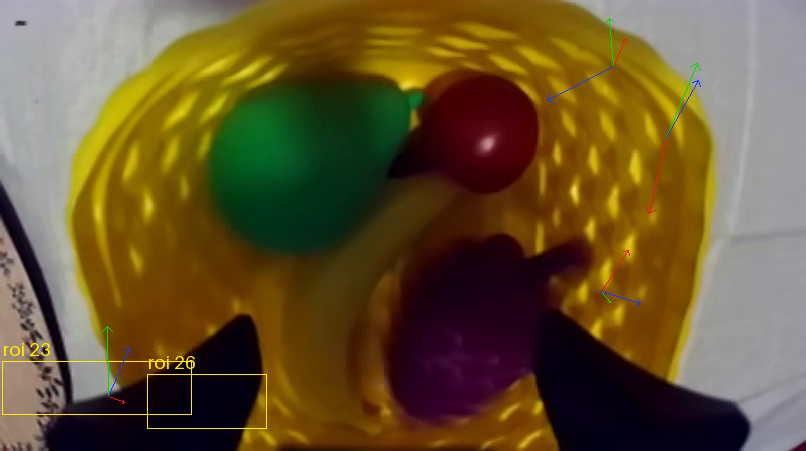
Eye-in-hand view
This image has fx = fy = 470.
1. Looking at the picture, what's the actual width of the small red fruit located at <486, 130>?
Probably around 4.8 centimeters.
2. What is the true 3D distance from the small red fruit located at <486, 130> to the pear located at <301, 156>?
Roughly 6.9 centimeters in a straight line.
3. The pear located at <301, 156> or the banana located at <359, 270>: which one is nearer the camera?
The pear, it seems.
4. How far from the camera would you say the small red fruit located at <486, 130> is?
Roughly 17.0 centimeters.
